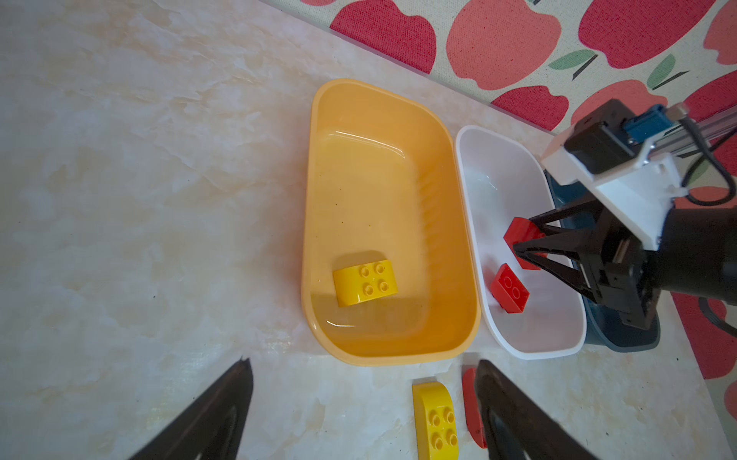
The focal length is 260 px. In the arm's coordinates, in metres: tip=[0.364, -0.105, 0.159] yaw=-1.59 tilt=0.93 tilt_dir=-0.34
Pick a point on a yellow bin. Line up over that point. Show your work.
Yellow bin: at (385, 198)
Spot straight below the gripper: (294, 355)
Offset right in the picture ≈ 0.091 m
Offset up in the picture ≈ 0.156 m
Picture right, in the arm's axes = (cos(yaw), sin(yaw)) = (cos(-1.59), sin(-1.59)) = (-0.019, -1.000)
Picture up, in the arm's axes = (-sin(yaw), cos(yaw)) = (1.000, -0.019)
Move = offset right × picture right + offset up × picture up = 0.091 × (-0.019, -1.000) + 0.156 × (1.000, -0.019) = (0.154, -0.094) m
Target = tip + move = (0.364, -0.105) + (0.154, -0.094) = (0.518, -0.199) m
Length of the move = √(0.154² + (-0.094)²) = 0.180 m
Lined up before the move (within 0.02 m)? 0.180 ≥ 0.02, so no
